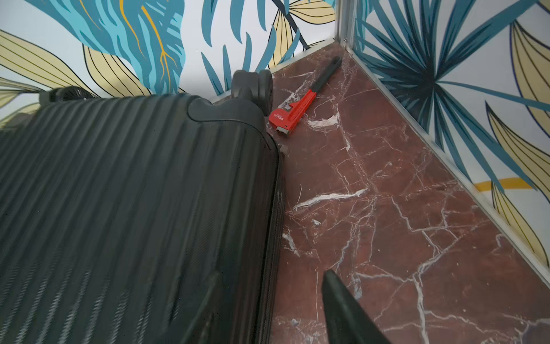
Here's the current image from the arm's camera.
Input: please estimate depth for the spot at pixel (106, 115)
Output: Approx. 7.1 inches
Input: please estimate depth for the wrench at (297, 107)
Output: Approx. 13.1 inches
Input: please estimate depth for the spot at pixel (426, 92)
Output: Approx. 11.2 inches
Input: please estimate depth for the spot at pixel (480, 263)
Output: Approx. 7.3 inches
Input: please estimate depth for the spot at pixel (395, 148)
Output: Approx. 10.3 inches
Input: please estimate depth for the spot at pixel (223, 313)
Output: Approx. 3.8 inches
